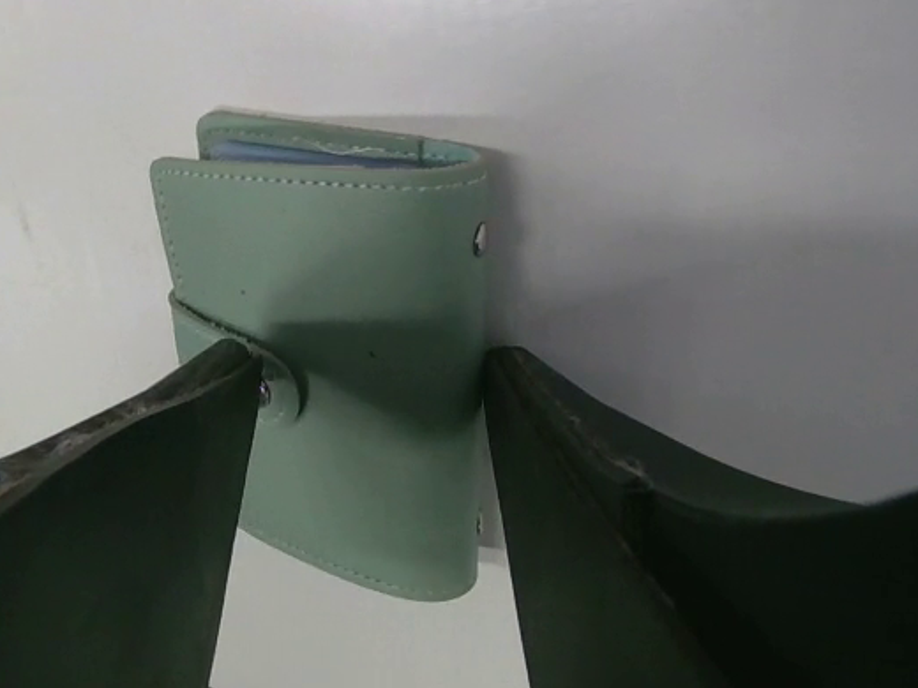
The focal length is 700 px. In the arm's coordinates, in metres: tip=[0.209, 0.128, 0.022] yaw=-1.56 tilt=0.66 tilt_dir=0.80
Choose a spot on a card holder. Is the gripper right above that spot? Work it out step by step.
Card holder: at (336, 362)
Where the gripper would land: (370, 354)
Gap right in the image ≈ -0.005 m
Gap up in the image ≈ -0.001 m
Image right, in the arm's axes = (cos(yaw), sin(yaw)) = (cos(-1.56), sin(-1.56)) = (0.011, -1.000)
Image up, in the arm's axes = (-sin(yaw), cos(yaw)) = (1.000, 0.011)
Move = gap right × image right + gap up × image up = -0.005 × (0.011, -1.000) + (-0.001) × (1.000, 0.011) = (-0.001, 0.005) m
Goal = tip + move = (0.209, 0.128) + (-0.001, 0.005) = (0.208, 0.133) m
Distance to move = √((-0.001)² + 0.005²) = 0.005 m
Lined up (within 0.02 m)? 0.005 < 0.02, so yes
